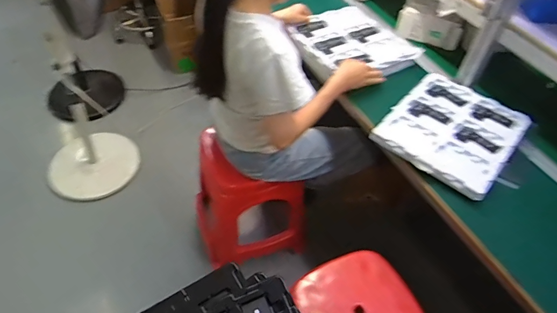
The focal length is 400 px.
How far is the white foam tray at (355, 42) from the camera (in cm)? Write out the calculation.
Edges: (301, 58), (424, 50)
Physical size: about 37.9 cm
Size in pixels = sqrt((424 - 301)^2 + (58 - 50)^2) = 123 px
Distance = focal length * physical size / size in pixels = 400 * 37.9 / 123 = 123.3 cm
